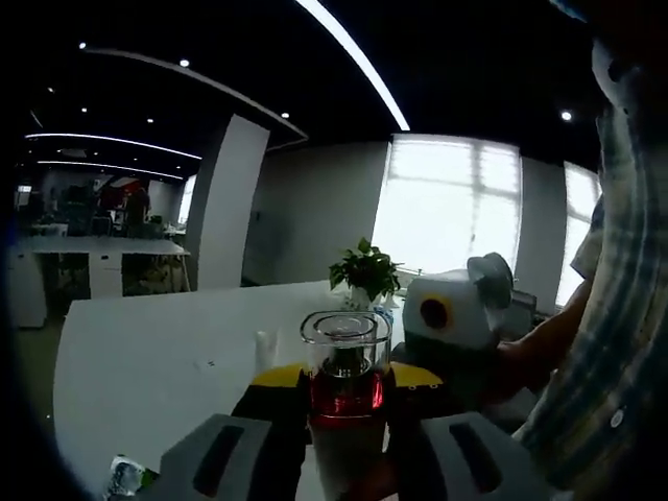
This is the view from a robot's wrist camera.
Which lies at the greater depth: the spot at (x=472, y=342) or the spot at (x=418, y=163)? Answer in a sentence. The spot at (x=418, y=163) is the more distant one.
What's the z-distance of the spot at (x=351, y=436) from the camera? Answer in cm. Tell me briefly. Depth: 8.6 cm.
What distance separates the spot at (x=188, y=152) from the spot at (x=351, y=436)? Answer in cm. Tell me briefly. Roughly 538.9 cm in a straight line.
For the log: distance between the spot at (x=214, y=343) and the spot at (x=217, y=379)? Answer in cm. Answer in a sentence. That's roughly 17.1 cm.
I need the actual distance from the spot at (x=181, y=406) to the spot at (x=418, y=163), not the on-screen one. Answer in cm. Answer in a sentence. My estimate is 291.6 cm.
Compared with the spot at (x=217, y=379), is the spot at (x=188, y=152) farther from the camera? Yes
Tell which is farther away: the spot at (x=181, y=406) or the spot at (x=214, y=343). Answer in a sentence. The spot at (x=214, y=343) is farther.
